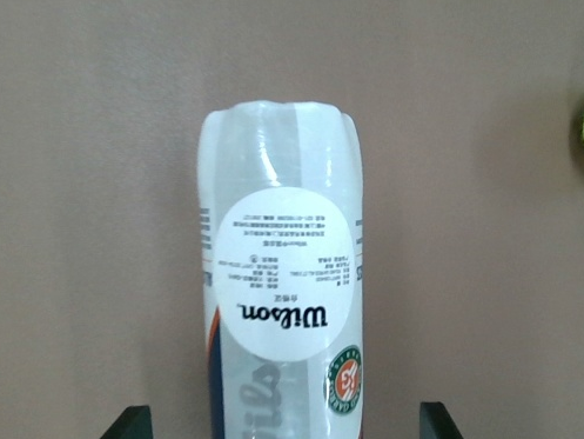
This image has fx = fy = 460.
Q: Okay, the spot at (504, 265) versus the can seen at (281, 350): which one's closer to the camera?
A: the can seen at (281, 350)
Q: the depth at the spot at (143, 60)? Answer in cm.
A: 23.9 cm
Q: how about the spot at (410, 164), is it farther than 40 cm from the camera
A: no
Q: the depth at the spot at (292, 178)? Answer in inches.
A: 7.1 in
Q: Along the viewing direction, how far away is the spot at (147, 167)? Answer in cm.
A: 24.1 cm
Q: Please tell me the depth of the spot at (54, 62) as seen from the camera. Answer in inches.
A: 9.2 in
